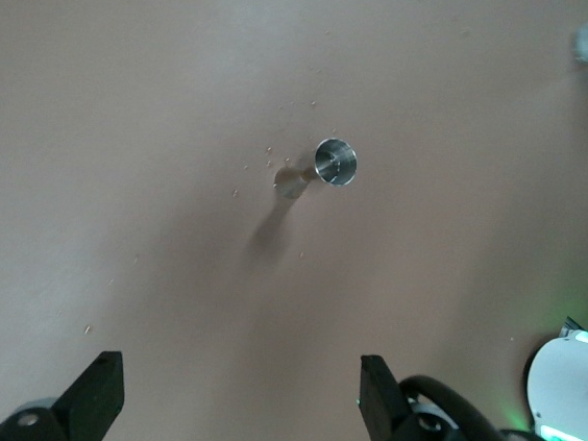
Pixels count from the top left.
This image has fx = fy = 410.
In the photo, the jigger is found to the right of the gripper.
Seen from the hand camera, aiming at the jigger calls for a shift up.
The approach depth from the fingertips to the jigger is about 352 mm.
